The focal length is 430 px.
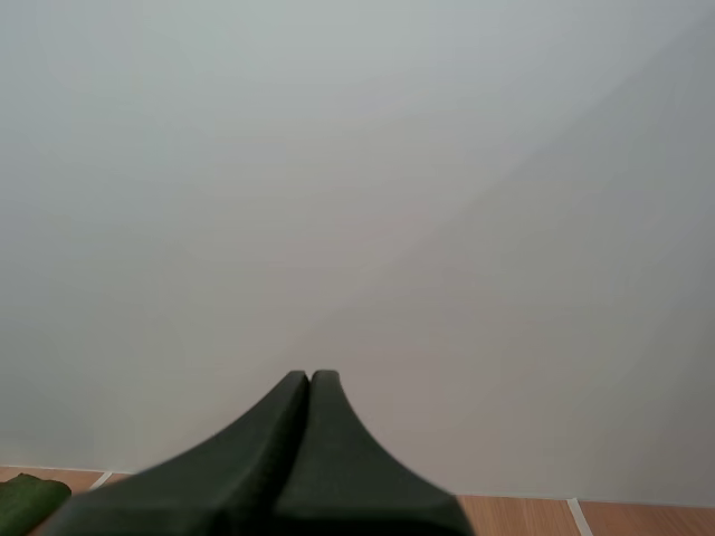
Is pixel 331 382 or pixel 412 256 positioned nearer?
pixel 331 382

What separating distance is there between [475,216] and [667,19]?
24.1 centimetres

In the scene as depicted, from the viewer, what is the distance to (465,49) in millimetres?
413

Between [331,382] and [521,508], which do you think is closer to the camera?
[331,382]

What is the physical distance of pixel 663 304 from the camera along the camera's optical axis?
446mm

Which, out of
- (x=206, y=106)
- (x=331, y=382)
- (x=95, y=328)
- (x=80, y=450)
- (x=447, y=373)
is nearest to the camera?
(x=331, y=382)

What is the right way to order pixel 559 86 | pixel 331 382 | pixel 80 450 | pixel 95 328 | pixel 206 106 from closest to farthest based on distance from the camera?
pixel 331 382 → pixel 559 86 → pixel 206 106 → pixel 95 328 → pixel 80 450

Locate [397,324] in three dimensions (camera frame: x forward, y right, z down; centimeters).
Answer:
(49.1, 3.9, 6.0)

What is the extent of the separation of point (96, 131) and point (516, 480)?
0.627 m

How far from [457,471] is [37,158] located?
2.013 ft

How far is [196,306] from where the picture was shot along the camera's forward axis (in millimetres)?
519

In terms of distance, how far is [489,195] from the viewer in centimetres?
44.5

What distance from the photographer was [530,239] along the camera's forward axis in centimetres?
45.0

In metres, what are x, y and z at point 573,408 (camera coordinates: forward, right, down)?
(0.483, 0.238, 0.154)

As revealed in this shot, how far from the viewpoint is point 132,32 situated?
43.8 centimetres

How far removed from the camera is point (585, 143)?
0.422 m

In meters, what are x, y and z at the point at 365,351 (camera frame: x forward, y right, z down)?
(0.505, 0.004, 0.093)

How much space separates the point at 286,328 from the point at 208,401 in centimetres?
15.0

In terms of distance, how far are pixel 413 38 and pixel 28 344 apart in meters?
0.608

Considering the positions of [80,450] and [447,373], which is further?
[80,450]

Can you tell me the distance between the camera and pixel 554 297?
45.9 cm

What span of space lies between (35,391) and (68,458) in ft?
0.350

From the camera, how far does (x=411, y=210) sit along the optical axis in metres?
0.459
